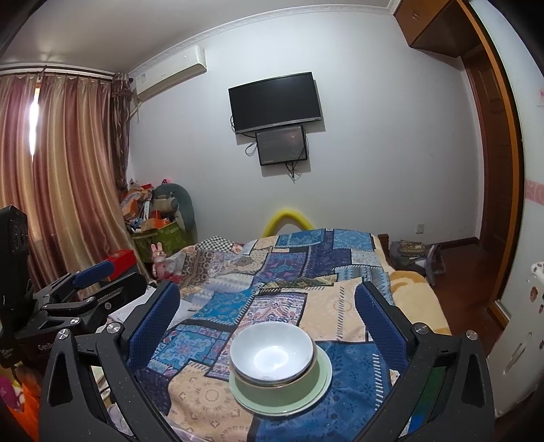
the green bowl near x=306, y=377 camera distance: 0.27m
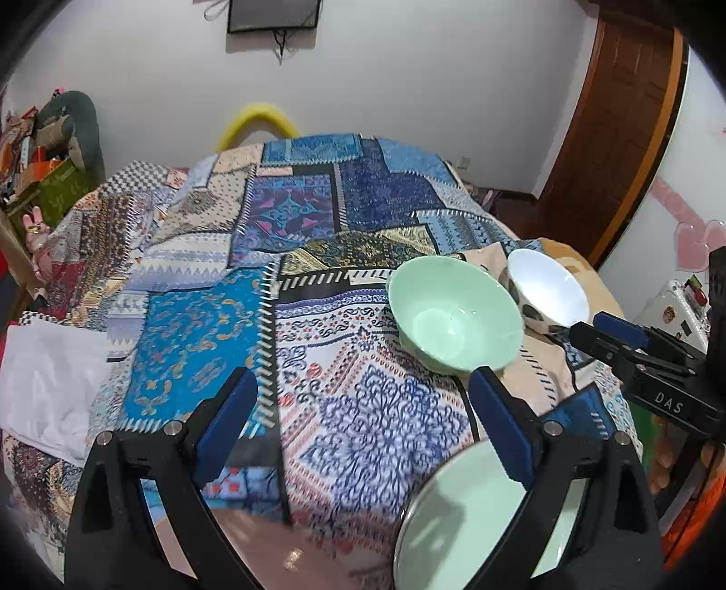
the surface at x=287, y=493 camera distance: 0.17m
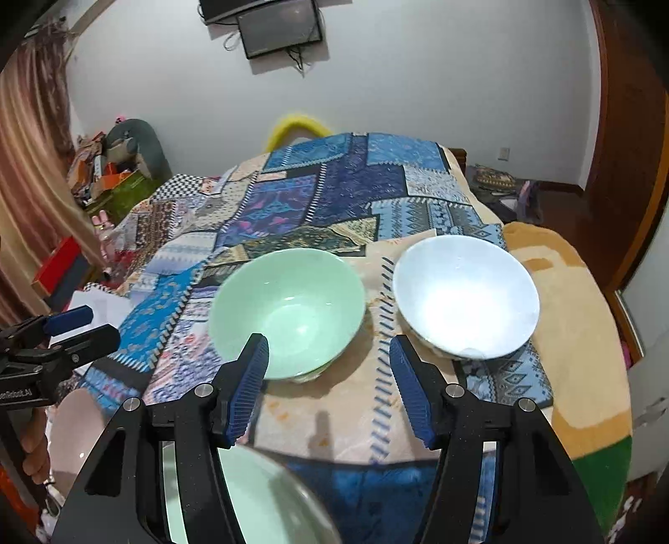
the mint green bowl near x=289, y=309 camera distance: 0.27m
